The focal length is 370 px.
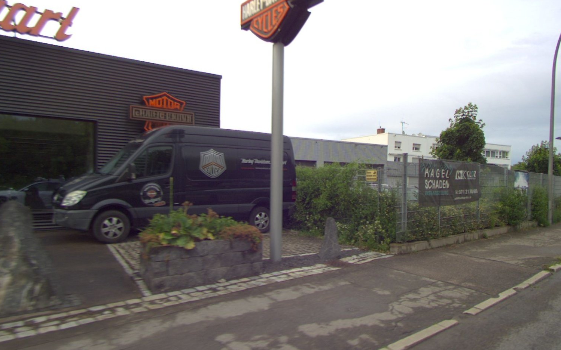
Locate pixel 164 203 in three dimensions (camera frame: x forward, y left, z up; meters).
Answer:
(8.27, 2.58, -0.62)

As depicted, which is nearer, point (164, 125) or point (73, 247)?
point (73, 247)

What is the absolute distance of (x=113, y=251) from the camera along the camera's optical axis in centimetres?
683

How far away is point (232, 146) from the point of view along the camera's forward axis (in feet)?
30.5

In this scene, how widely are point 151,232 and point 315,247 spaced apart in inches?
152

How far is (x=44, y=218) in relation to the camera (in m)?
8.87

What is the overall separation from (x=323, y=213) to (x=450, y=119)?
982cm

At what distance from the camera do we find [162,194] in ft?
26.9

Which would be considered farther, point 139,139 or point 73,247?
point 139,139

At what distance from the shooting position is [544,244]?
32.8 feet

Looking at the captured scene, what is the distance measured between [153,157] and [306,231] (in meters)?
4.39

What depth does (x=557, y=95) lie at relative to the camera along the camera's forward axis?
51.6 ft

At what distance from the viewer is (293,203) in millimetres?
10297

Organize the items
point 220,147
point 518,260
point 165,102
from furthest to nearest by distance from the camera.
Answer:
point 165,102 → point 220,147 → point 518,260

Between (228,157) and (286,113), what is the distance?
9.57ft

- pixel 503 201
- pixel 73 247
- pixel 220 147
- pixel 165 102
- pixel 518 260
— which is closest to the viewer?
pixel 73 247

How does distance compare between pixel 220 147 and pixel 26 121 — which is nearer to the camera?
pixel 220 147

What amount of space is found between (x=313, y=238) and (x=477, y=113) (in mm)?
11383

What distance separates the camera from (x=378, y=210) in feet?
28.2

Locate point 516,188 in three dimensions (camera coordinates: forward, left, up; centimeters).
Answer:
(1300, -827, -45)

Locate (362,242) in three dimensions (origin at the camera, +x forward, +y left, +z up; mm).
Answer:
(8288, -1834, -1475)

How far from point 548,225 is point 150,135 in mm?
15302

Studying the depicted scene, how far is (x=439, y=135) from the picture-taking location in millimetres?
16550
